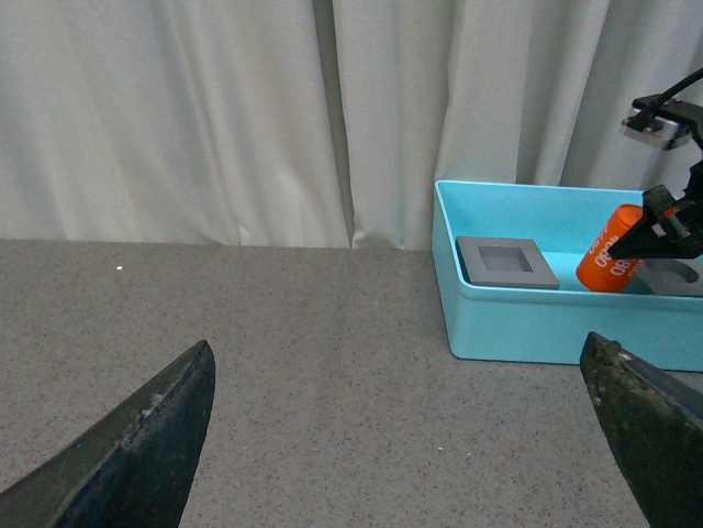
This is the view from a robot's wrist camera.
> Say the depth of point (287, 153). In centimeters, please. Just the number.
57
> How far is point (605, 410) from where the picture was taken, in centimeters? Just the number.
9
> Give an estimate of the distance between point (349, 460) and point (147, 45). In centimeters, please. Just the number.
50
